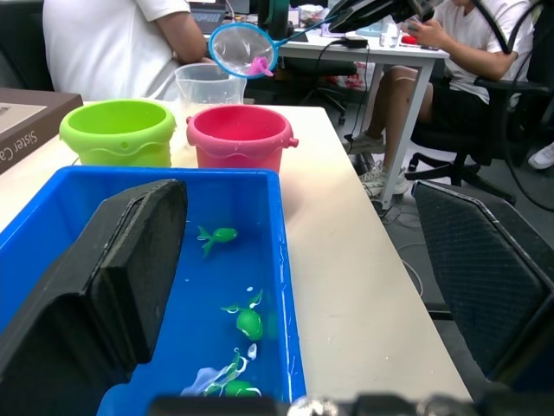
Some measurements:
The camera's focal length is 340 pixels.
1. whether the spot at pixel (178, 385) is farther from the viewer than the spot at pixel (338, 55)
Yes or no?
No.
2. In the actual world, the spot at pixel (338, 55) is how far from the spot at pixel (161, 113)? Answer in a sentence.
I get 92.3 centimeters.
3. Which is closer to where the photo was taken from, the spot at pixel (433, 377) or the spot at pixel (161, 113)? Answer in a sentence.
That's the spot at pixel (433, 377).
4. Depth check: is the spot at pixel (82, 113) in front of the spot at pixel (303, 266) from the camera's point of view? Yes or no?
No.
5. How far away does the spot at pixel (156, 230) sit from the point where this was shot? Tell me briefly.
About 7.1 centimeters from the camera.
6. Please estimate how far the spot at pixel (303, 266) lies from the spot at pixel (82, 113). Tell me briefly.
~29.0 centimeters
